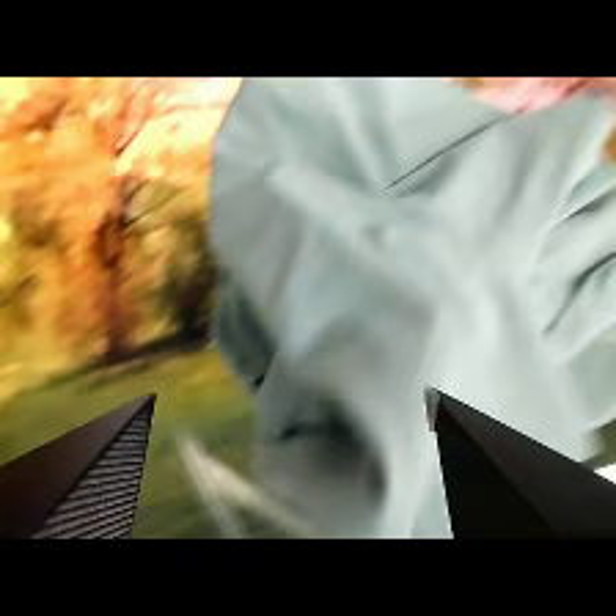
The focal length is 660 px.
Could you estimate how far the spot at column 20, row 350 is from the camera? Answer: 30.9 centimeters
Could you estimate how far the spot at column 328, row 202 is from the camera? Answer: 32.7 centimeters
Could you estimate how far the spot at column 20, row 427 is from the camera? Answer: 31.9 centimeters
